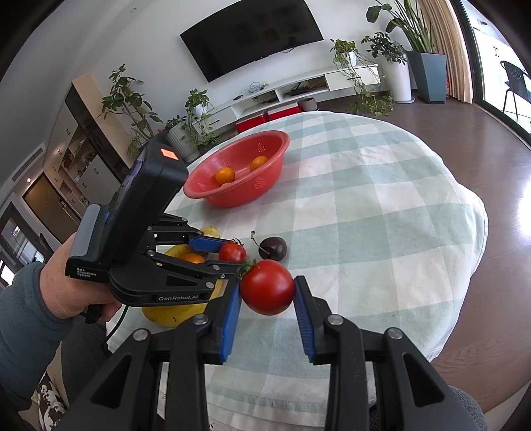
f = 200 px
What's the larger tomato at (266,287)'s width (cm)?
=> 2.9 cm
Give me the direct distance from the red perforated bowl at (271,144) to the larger tomato at (266,287). Give it in cm.
=> 30.3 cm
